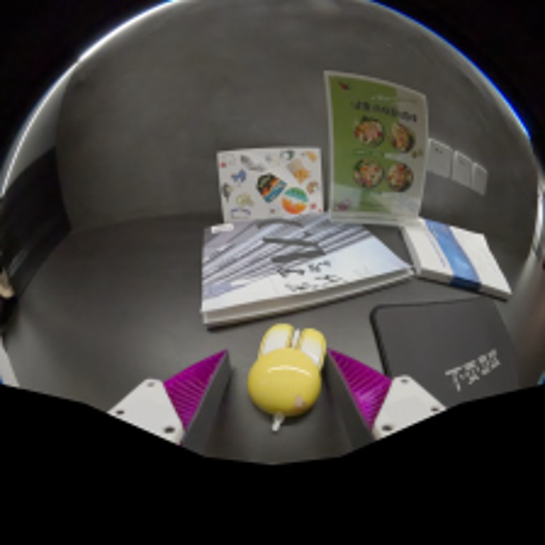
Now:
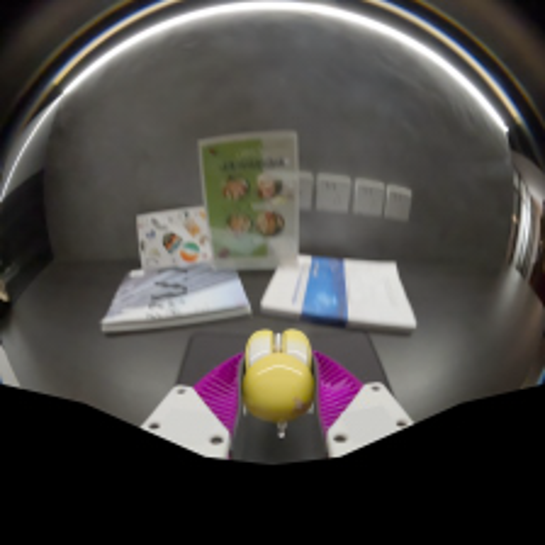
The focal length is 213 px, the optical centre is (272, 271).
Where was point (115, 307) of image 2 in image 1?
[213, 279]
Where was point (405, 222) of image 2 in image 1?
[482, 196]
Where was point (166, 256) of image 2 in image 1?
[262, 205]
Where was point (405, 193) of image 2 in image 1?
[483, 171]
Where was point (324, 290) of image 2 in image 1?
[455, 254]
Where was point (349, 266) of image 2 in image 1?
[456, 232]
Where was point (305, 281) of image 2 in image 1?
[436, 243]
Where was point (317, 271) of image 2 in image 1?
[437, 234]
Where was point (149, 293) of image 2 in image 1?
[263, 254]
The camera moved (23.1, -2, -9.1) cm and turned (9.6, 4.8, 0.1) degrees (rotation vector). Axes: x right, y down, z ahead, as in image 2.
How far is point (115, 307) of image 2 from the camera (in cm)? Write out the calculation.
Match in image 1: (213, 279)
Lens distortion: too large to triangulate
Estimated depth ≈ 35.5 cm
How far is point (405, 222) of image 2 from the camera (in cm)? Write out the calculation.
Match in image 1: (482, 196)
Lens distortion: too large to triangulate
Estimated depth ≈ 54.5 cm
